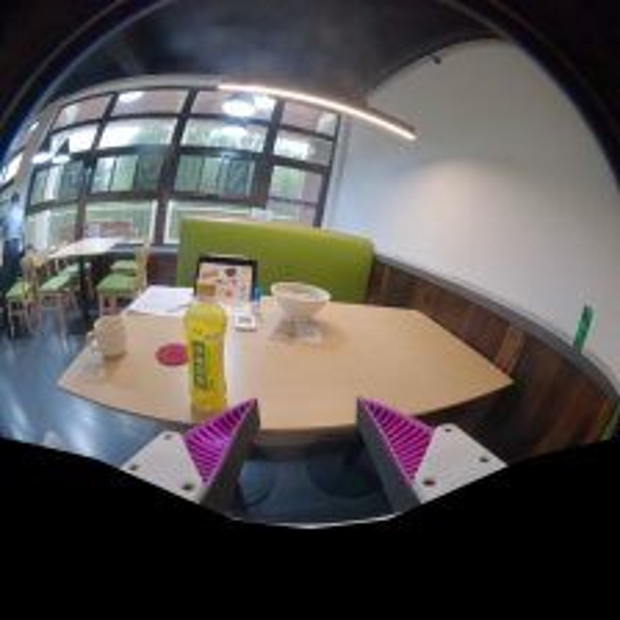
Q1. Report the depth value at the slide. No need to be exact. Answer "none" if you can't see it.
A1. none

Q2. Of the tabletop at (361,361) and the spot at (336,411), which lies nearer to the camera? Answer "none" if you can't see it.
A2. It's the spot at (336,411).

